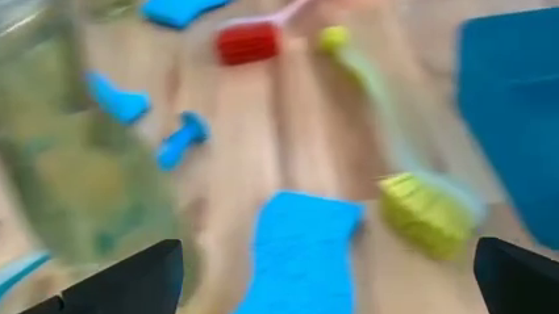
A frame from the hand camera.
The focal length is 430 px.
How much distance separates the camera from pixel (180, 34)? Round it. around 0.51 meters
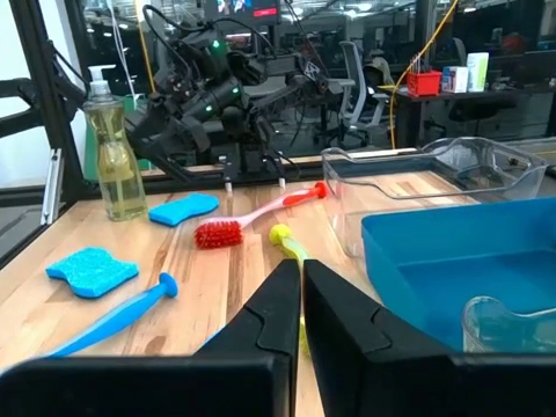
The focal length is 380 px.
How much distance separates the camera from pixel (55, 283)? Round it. around 0.46 meters
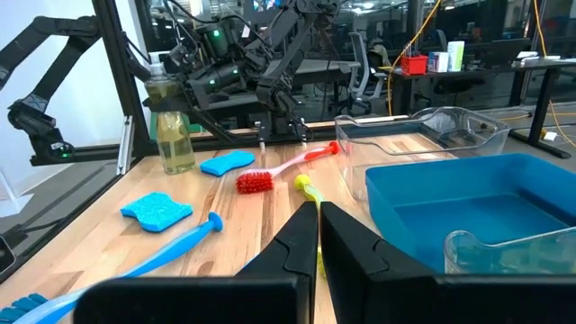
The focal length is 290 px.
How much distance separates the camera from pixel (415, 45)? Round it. around 2.37 meters
